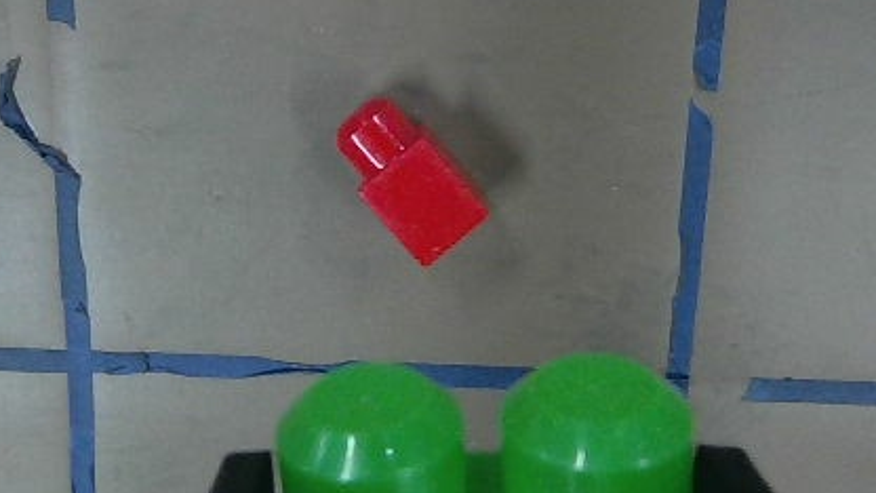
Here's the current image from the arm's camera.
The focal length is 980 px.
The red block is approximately 3cm in width.
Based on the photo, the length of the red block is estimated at 6cm.
